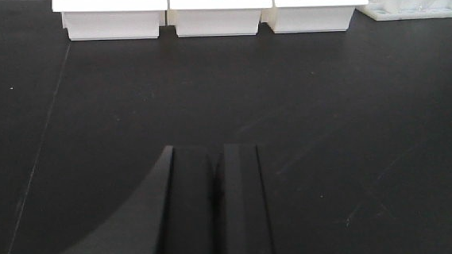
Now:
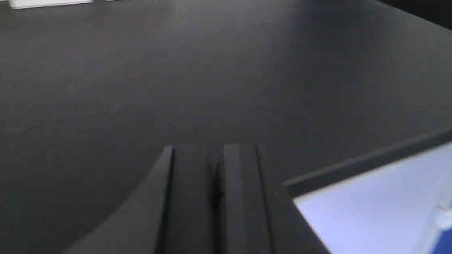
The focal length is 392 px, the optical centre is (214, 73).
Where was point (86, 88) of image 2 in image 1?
[290, 170]
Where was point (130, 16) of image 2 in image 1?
[306, 58]
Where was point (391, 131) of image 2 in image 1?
out of view
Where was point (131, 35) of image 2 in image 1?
[318, 87]
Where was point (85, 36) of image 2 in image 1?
[263, 83]
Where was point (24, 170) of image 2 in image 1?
out of view
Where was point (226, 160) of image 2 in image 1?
on the gripper
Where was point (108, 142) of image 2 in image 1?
out of view
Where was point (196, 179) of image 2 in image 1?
on the gripper
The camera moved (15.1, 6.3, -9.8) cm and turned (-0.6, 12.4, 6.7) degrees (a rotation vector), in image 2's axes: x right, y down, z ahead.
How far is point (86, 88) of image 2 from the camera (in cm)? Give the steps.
Same point in image 1: (290, 170)
Lens distortion: small
Without the rotation = (290, 170) rotated by (0.6, -12.4, -6.7) degrees = (215, 159)
Parallax in x = 215 - 86 = 129 px
Pixels from centre = 215 - 214 = 1 px
Depth = (focal length * move right - pixels from centre * move ahead) / parallax = (392 * 15.1 - 1 * (-9.8)) / 129 = (5919.2 - (-9.8)) / 129 = 5929 / 129 = 46.0 cm
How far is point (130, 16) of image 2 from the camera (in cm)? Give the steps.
Same point in image 1: (306, 58)
Lens distortion: small
Without the rotation = (306, 58) rotated by (0.6, -12.4, -6.7) degrees = (217, 49)
Parallax in x = 217 - 130 = 87 px
Pixels from centre = 217 - 214 = 3 px
Depth = (focal length * move right - pixels from centre * move ahead) / parallax = (392 * 15.1 - 3 * (-9.8)) / 87 = (5919.2 - (-29.4)) / 87 = 5948.6 / 87 = 68.4 cm
